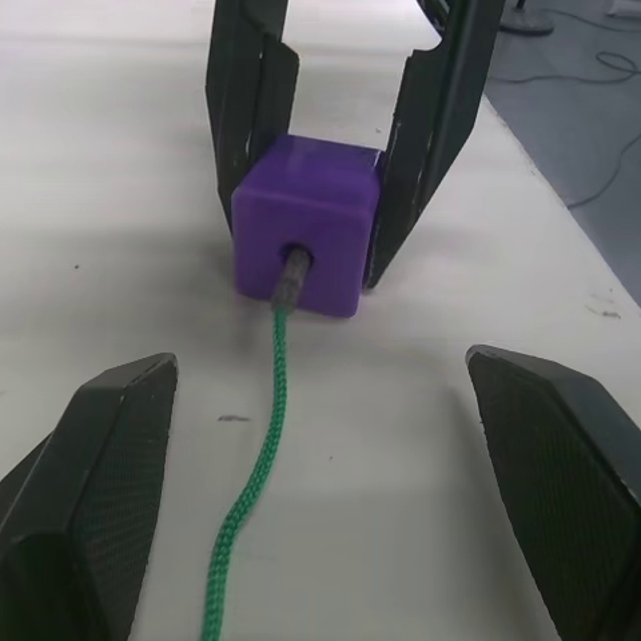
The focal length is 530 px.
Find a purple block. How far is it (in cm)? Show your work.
Pixel: (310, 192)
Opposite edges: (233, 210), (369, 235)
Span in pixels = √((369 - 233)² + (235 - 210)²) = 138 px
Real span ≈ 2.8 cm
Distance = focal length × real span / span in pixels = 530 × 2.8 / 138 = 10.8 cm
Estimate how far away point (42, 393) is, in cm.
10.5
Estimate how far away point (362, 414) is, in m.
0.11
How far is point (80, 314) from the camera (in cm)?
12.0
